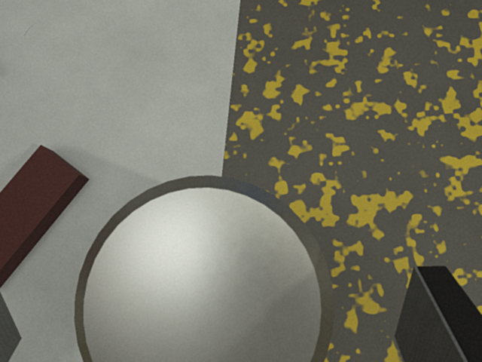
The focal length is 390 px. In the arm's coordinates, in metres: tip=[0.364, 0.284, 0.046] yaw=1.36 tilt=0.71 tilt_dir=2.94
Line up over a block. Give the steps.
Block: at (34, 204)
Where the gripper would land if lowered vertically: (207, 300)
Error right in the picture ≈ -0.104 m
Error up in the picture ≈ 0.037 m
Picture right, in the arm's axes = (cos(yaw), sin(yaw)) = (cos(1.36), sin(1.36)) = (0.209, 0.978)
Picture up, in the arm's axes = (-sin(yaw), cos(yaw)) = (-0.978, 0.209)
Move = error right * picture right + error up * picture up = -0.104 * (0.209, 0.978) + 0.037 * (-0.978, 0.209) = (-0.058, -0.094) m
Target = tip + move = (0.364, 0.284) + (-0.058, -0.094) = (0.306, 0.190) m
Distance to move = sqrt((-0.058)^2 + (-0.094)^2) = 0.110 m
Lined up before the move (within 0.02 m)? 0.110 >= 0.02, so no
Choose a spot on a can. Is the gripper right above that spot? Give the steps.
Can: at (204, 280)
Where the gripper would land if lowered vertically: (207, 300)
Error right in the picture ≈ -0.001 m
Error up in the picture ≈ 0.005 m
Picture right, in the arm's axes = (cos(yaw), sin(yaw)) = (cos(1.36), sin(1.36)) = (0.209, 0.978)
Picture up, in the arm's axes = (-sin(yaw), cos(yaw)) = (-0.978, 0.209)
Move = error right * picture right + error up * picture up = -0.001 * (0.209, 0.978) + 0.005 * (-0.978, 0.209) = (-0.005, 0.000) m
Target = tip + move = (0.364, 0.284) + (-0.005, 0.000) = (0.359, 0.284) m
Distance to move = sqrt((-0.005)^2 + 0.000^2) = 0.005 m
Lined up (within 0.02 m)? 0.005 < 0.02, so yes
